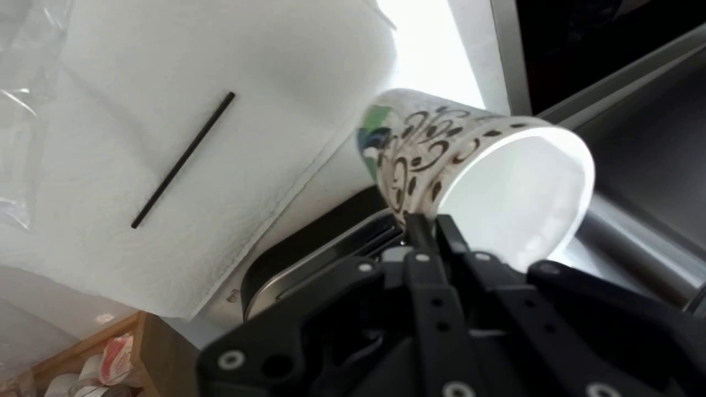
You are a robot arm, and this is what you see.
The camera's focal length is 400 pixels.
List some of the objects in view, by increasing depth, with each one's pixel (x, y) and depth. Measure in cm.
1. clear plastic bag: [33, 32]; 14.9 cm
2. white paper towel: [138, 80]; 24.0 cm
3. stainless steel sink: [647, 212]; 28.7 cm
4. black metal tray: [364, 225]; 30.6 cm
5. wooden box: [164, 361]; 31.9 cm
6. white paper towel: [90, 370]; 31.9 cm

